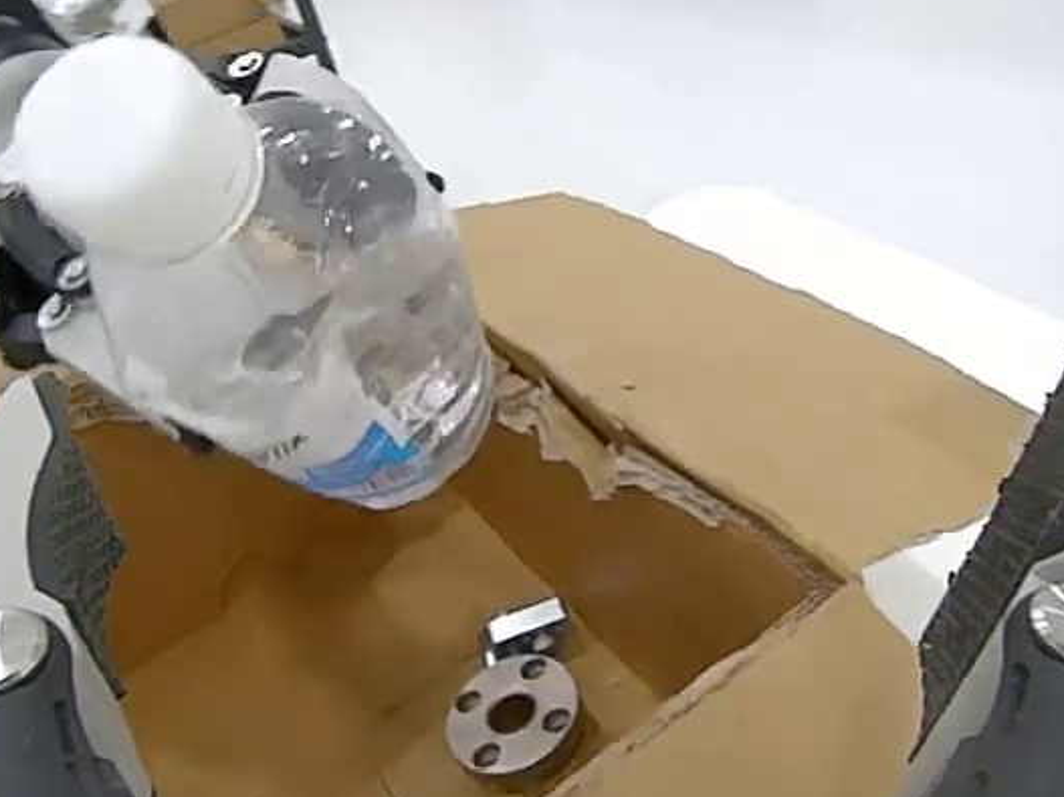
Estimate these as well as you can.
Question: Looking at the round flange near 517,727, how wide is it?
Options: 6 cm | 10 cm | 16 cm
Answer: 6 cm

